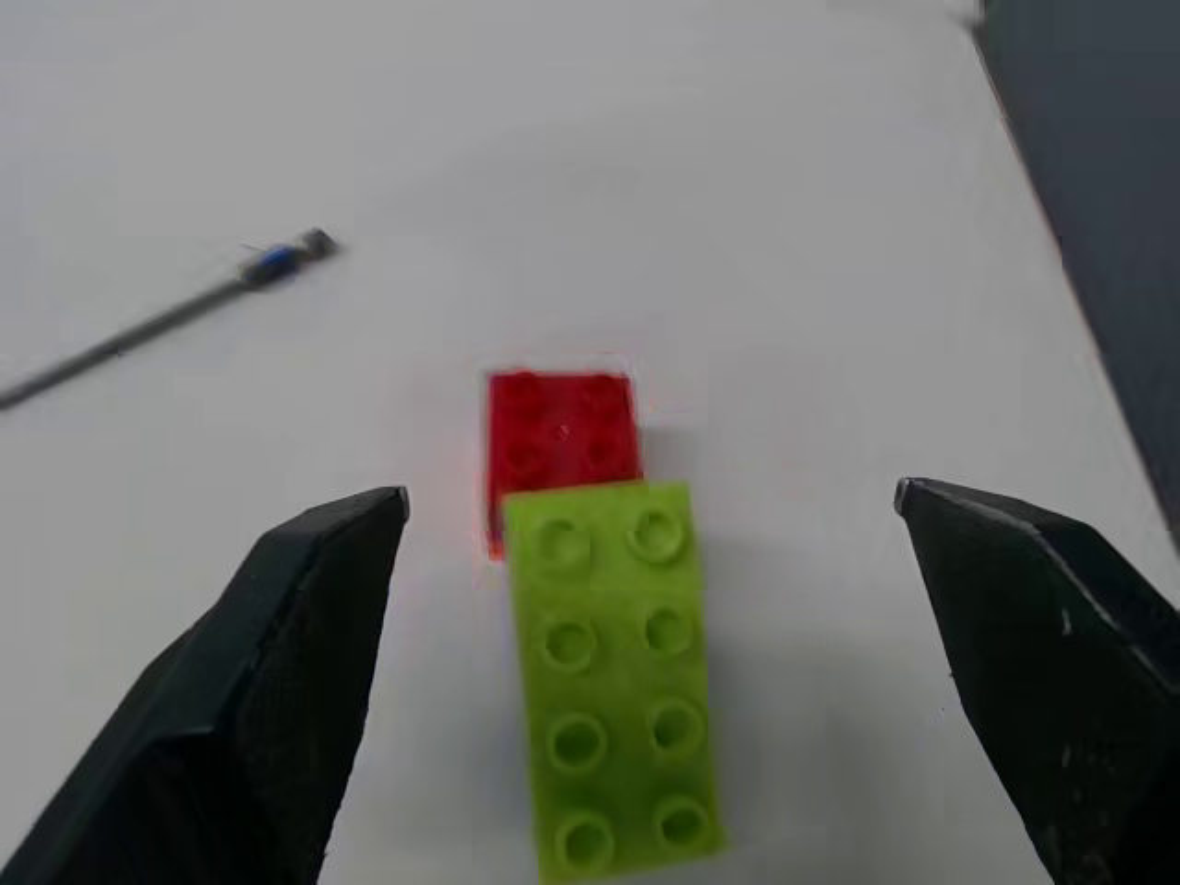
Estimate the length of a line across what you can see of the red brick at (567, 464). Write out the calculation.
Actual size ~ 3.0 cm
Edge pixels: (487, 464), (640, 464)
Size in the image = 640 - 487 = 153 px
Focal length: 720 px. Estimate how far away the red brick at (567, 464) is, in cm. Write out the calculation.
Distance = focal length * actual size / size in the image = 720 * 3.0 / 153 = 14.1 cm
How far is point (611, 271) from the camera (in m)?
0.206
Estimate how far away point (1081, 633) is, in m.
0.067
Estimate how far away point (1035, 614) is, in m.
0.073
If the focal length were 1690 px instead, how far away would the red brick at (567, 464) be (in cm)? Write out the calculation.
Distance = focal length * actual size / size in the image = 1690 * 3.0 / 153 = 33.1 cm
